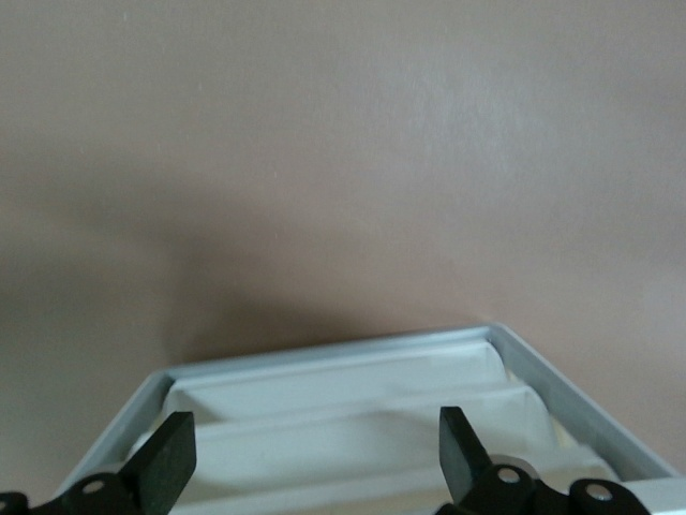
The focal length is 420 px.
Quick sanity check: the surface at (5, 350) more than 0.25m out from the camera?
Yes.
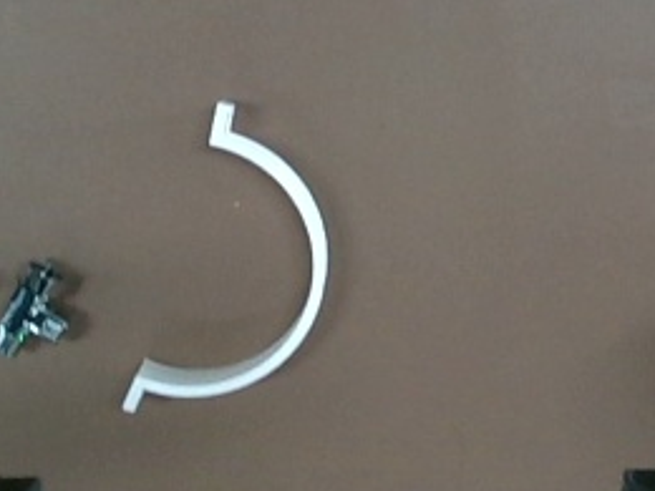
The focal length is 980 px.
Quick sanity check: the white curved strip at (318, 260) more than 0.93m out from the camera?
No.
